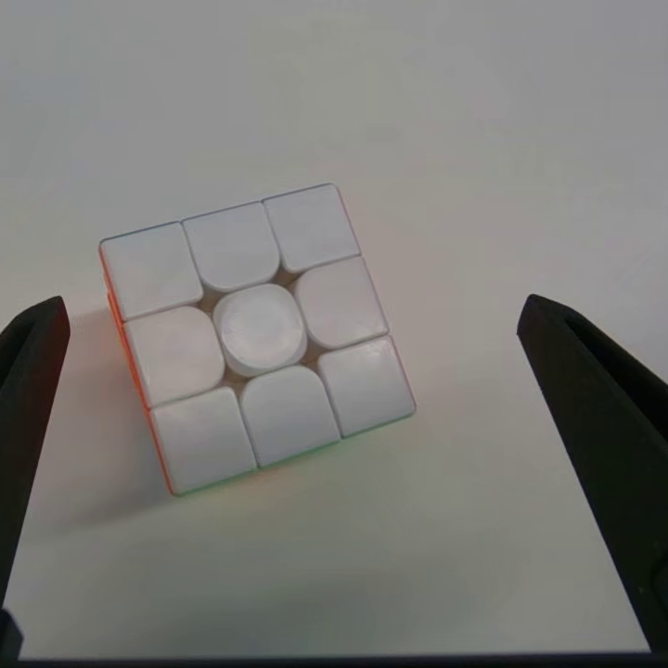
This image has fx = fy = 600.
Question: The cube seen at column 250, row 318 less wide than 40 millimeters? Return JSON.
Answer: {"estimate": false}

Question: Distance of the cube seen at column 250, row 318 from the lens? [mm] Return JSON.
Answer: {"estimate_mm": 126}

